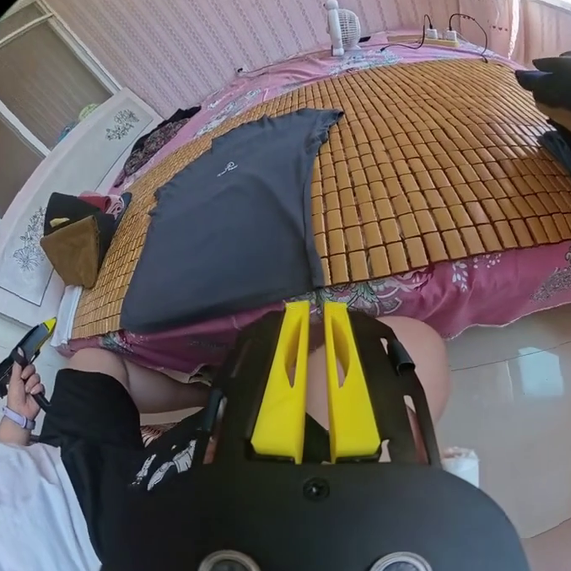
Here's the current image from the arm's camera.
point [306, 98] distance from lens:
55.7 cm.
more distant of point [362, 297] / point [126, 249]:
Point [126, 249].
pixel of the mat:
[435, 169]
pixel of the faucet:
Not visible.
